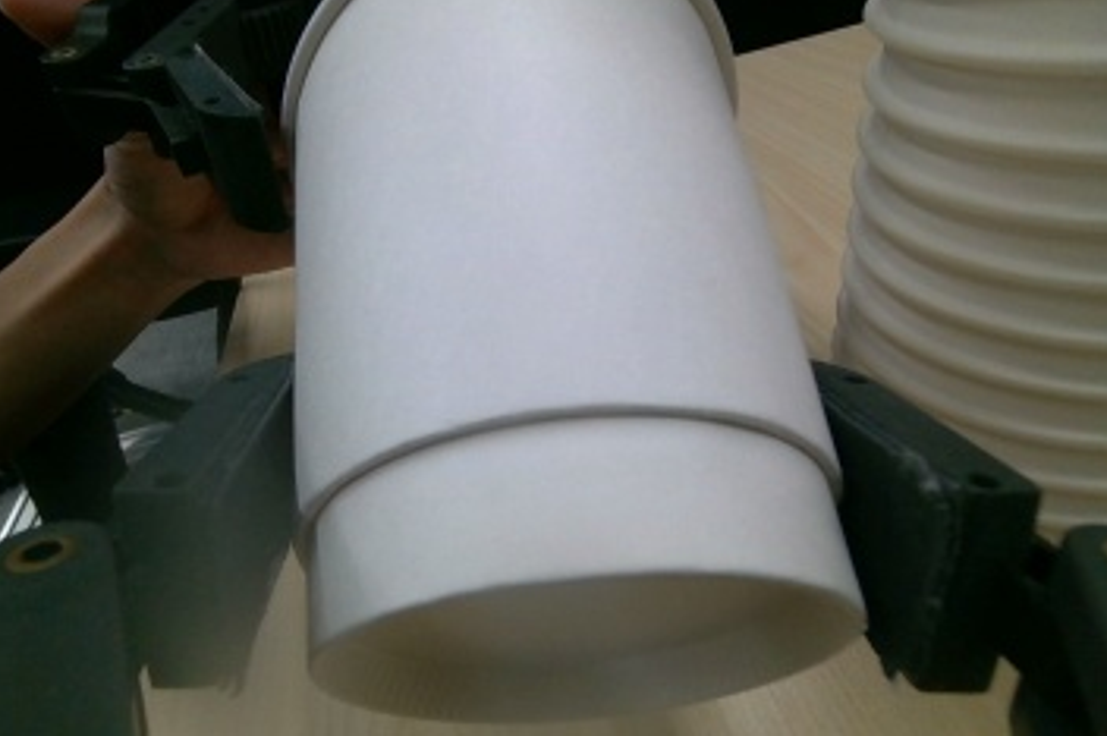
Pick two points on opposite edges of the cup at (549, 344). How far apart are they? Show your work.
Real size ≈ 5.5 cm
Edge pixels: (297, 360), (796, 329)
Apparent size = √((796 - 297)² + (360 - 329)²) = 500 px
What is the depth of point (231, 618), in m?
0.067
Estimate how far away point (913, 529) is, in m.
0.068
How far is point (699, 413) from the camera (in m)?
0.061
